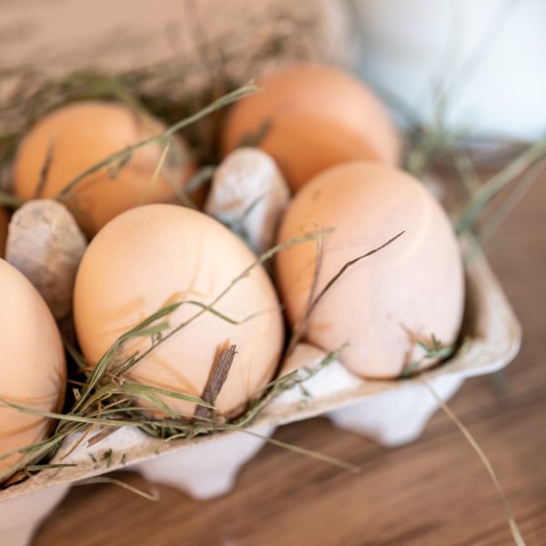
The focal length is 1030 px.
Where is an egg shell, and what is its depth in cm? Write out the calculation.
Location: (379, 278)
Edges: (339, 166), (405, 366)
Size in the image = sqrt((405 - 339)^2 + (366 - 166)^2) = 211 px
True size ≈ 5.2 cm
Depth = focal length * true size / size in the image = 1030 * 5.2 / 211 = 25.4 cm
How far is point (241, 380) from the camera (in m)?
0.24
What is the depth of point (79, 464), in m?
0.24
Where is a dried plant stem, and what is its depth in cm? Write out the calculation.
Location: (159, 136)
Edges: (57, 196), (254, 86)
Size in the image = sqrt((254 - 57)^2 + (196 - 86)^2) = 226 px
True size ≈ 5.7 cm
Depth = focal length * true size / size in the image = 1030 * 5.7 / 226 = 26.0 cm
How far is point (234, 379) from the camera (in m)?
0.24
